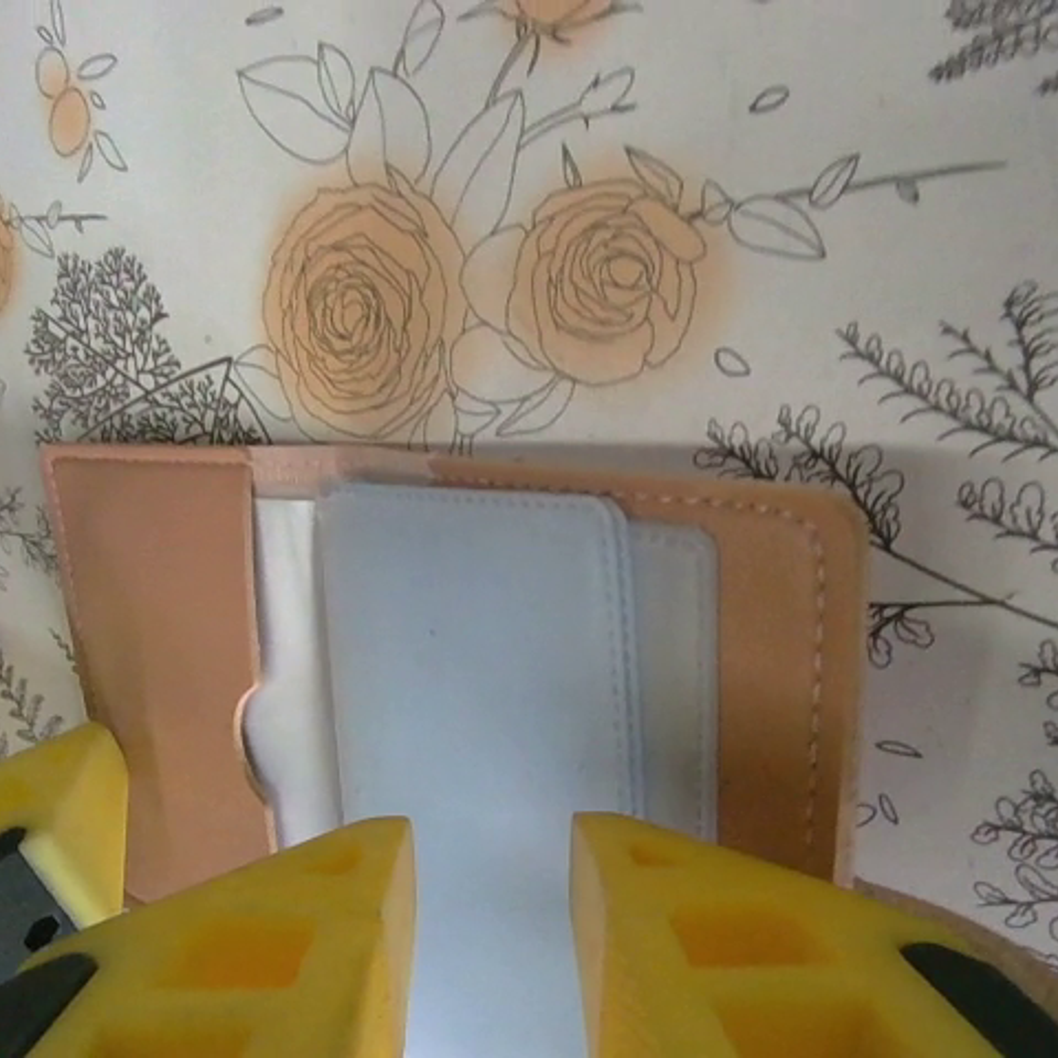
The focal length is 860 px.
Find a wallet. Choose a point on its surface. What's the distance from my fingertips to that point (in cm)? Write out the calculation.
Where the fingertips would meet: pixel (493, 856), depth ≈ 9.3 cm
Wallet: pixel (322, 633), depth ≈ 13.3 cm
Forward = object depth − fingertip depth = 13.3 − 9.3 = 4.0 cm
Right of the fingertips ≈ -2.6 cm
Down from the fingertips ≈ -1.9 cm
Total distance = √(forward² + right² + down²) = √(4.0² + (-2.6)² + (-1.9)²) = 5.1 cm
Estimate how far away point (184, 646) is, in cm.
15.3
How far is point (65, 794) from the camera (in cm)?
15.3
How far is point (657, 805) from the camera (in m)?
0.108
